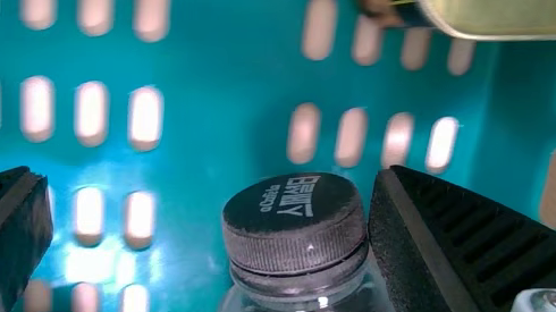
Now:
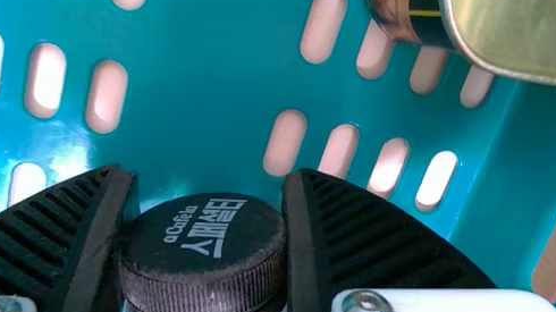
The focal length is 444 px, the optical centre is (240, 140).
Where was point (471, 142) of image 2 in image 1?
[466, 104]
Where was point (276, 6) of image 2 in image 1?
[277, 17]
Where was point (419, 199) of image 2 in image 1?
[430, 163]
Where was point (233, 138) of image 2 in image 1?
[259, 137]
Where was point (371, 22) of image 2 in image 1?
[360, 17]
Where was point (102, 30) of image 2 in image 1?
[134, 62]
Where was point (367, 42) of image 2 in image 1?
[359, 34]
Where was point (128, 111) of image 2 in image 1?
[166, 129]
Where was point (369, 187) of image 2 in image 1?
[384, 160]
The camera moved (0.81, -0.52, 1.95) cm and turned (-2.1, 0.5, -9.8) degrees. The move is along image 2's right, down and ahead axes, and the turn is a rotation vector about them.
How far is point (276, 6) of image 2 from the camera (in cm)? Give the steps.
Same point in image 1: (277, 17)
Lens distortion: small
Corrected for the turn = (277, 17) rotated by (2.1, -0.5, 9.8) degrees = (295, 7)
Shift in x = 295 - 276 = 19 px
Pixels from centre = 295 - 240 = 55 px
Depth = (focal length · move right - pixels from centre · move ahead) / shift = (444 · 0.81 - 55 · 1.95) / 19 = (359.64 - 107.25) / 19 = 252.39 / 19 = 13.3 cm
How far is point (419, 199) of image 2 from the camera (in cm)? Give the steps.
Same point in image 1: (430, 163)
Lens distortion: small
Corrected for the turn = (430, 163) rotated by (2.1, -0.5, 9.8) degrees = (420, 178)
Shift in y = 178 - 199 = -21 px
Pixels from centre = 178 - 140 = 38 px
Depth = (focal length · move down - pixels from centre · move ahead) / shift = (444 · (-0.52) - 38 · 1.95) / (-21) = (-230.88 - 74.1) / (-21) = -304.98 / (-21) = 14.5 cm
